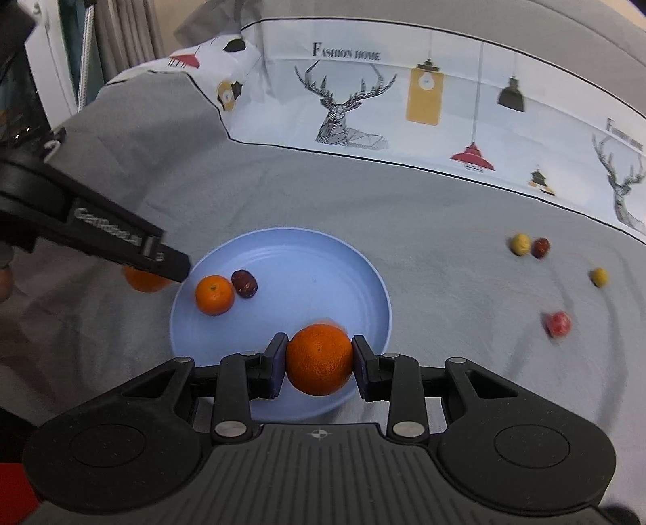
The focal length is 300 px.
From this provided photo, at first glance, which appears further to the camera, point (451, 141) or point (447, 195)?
point (451, 141)

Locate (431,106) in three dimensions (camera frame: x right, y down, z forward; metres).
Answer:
(0.202, -0.299, 0.465)

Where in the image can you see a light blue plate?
[306, 261]

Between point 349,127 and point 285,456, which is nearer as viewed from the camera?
point 285,456

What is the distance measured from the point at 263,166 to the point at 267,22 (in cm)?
33.0

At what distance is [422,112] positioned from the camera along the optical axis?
47.2 centimetres

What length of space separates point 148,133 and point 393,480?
430 millimetres

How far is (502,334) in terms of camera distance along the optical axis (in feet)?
0.852

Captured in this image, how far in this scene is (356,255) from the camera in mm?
298

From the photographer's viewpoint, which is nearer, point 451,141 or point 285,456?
point 285,456

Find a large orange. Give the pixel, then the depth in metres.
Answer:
[318,359], 0.121 metres

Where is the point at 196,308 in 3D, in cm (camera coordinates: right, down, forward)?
(-12.1, 3.6, 27.6)

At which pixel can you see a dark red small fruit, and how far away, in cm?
(541, 248), 31.6 cm

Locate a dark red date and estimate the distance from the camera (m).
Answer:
(244, 284), 0.282 m

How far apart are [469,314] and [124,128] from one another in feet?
1.507

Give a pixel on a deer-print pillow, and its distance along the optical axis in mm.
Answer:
(403, 93), 471 mm

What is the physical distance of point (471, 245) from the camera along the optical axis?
337 millimetres

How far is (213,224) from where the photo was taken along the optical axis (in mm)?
365

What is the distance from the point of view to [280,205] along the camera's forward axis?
387 millimetres

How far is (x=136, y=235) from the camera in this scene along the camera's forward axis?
0.120 m

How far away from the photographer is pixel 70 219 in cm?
8.6

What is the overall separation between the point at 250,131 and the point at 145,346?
1.347ft
